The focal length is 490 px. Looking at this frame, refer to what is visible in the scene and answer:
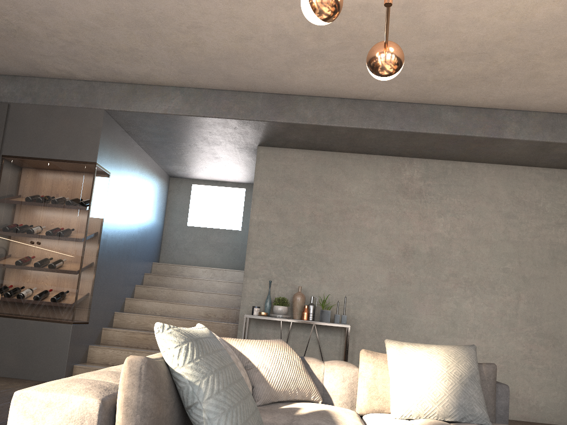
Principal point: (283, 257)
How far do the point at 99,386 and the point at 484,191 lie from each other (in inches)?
198

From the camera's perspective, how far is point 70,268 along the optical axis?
190 inches

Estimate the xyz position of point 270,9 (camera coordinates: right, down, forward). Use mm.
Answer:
(-95, -1820, 3583)

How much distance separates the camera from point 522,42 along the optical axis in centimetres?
369

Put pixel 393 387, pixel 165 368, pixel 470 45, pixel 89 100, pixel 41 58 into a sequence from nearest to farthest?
pixel 165 368, pixel 393 387, pixel 470 45, pixel 41 58, pixel 89 100

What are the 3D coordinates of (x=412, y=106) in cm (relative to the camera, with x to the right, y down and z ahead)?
(127, -149, 484)

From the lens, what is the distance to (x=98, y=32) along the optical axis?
412 cm

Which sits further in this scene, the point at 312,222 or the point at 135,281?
the point at 135,281

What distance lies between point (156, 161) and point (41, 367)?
313 cm

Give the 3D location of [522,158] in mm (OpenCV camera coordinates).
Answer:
(2553, -1056, 5225)

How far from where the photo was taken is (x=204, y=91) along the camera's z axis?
16.3 ft

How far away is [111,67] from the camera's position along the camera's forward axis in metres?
4.73

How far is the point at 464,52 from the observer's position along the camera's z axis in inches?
153

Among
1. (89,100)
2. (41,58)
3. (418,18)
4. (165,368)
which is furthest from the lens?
(89,100)

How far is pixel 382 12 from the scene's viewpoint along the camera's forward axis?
3.49 metres

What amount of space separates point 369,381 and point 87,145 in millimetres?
3766

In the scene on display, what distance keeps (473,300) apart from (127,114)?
4167 mm

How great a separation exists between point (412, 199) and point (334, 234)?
3.14 ft

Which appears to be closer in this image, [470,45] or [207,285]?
[470,45]

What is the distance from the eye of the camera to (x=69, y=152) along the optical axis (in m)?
4.96

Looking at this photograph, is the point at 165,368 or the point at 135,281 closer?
the point at 165,368

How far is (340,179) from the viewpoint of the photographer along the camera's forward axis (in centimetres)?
554
